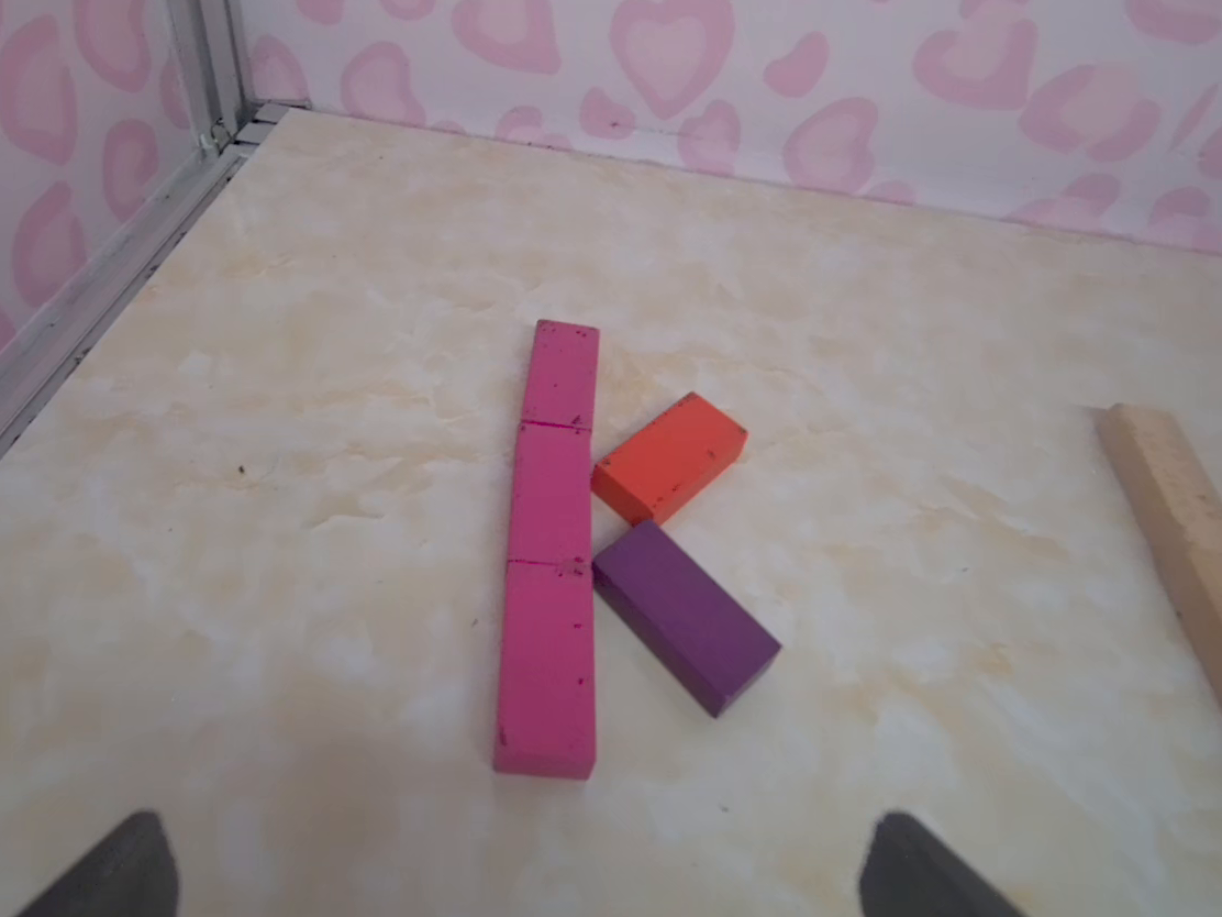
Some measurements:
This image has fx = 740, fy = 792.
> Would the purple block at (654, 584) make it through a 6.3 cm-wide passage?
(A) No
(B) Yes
(B) Yes
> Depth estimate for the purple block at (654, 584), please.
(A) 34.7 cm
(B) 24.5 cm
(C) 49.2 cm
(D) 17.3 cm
(B) 24.5 cm
